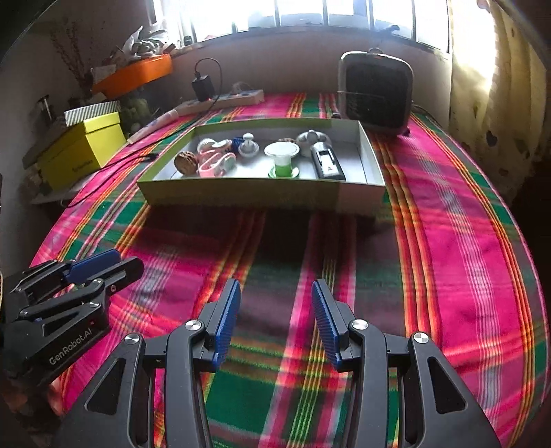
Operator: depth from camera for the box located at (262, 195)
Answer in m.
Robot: The estimated depth of the box located at (262, 195) from the camera is 0.176 m.
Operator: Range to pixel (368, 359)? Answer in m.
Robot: From the viewpoint of this photo, pixel (368, 359) is 0.057 m away.
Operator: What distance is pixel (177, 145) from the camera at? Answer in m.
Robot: The camera depth at pixel (177, 145) is 0.249 m.
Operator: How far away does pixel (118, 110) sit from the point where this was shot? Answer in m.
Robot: The image puts pixel (118, 110) at a depth of 0.402 m.
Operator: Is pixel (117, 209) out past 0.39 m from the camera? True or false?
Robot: False
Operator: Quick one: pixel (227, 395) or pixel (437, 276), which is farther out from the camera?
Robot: Between pixel (437, 276) and pixel (227, 395), the one lying at greater depth is pixel (437, 276).
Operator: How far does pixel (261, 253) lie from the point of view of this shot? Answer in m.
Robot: Pixel (261, 253) is at a depth of 0.160 m.
